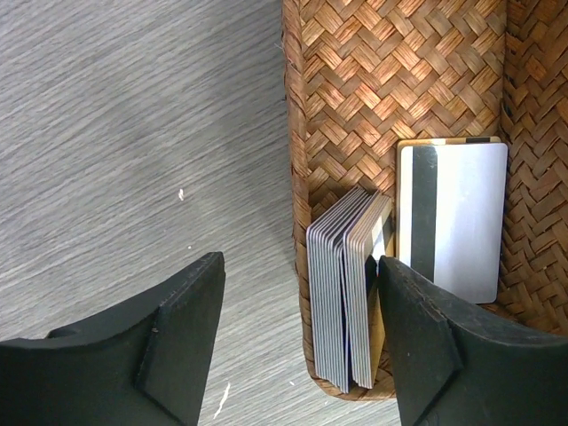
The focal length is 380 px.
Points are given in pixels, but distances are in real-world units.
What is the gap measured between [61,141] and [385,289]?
0.168 m

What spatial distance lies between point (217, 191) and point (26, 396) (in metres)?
0.150

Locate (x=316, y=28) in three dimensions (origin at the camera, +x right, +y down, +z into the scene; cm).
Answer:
(1.5, -8.5, 17.7)

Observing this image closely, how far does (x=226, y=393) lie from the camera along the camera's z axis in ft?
0.736

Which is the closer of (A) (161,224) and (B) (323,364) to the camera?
(B) (323,364)

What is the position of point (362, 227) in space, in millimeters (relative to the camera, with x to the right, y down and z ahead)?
(29, 5, 137)

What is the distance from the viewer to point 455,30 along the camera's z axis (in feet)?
0.578

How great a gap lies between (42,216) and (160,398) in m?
0.155

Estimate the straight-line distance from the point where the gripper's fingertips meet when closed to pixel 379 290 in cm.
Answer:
3.3

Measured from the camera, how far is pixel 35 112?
0.189m

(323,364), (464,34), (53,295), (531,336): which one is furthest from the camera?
(53,295)

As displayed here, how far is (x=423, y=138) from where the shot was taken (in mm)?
186

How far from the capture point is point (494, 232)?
0.619 ft

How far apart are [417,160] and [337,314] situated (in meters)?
0.094

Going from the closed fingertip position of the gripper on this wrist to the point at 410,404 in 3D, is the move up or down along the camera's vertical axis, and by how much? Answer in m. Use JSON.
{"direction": "down", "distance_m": 0.032}

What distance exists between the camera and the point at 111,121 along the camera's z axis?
19.0cm

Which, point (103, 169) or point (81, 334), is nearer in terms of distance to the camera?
point (81, 334)

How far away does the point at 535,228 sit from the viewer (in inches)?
6.54

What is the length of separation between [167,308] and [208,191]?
0.363 feet

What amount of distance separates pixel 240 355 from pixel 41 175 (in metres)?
0.140

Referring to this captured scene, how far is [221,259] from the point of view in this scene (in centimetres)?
14.5

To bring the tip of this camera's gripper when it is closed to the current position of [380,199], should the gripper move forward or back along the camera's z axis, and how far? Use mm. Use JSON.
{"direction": "forward", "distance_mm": 28}

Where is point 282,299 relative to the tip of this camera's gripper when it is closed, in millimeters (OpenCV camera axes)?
(-6, 29, 61)

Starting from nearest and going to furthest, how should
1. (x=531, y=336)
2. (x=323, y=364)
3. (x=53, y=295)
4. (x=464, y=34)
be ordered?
(x=531, y=336) → (x=323, y=364) → (x=464, y=34) → (x=53, y=295)

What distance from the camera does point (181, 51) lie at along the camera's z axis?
18.2 centimetres

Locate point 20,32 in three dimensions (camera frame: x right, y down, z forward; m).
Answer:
(-0.120, -0.083, 0.181)
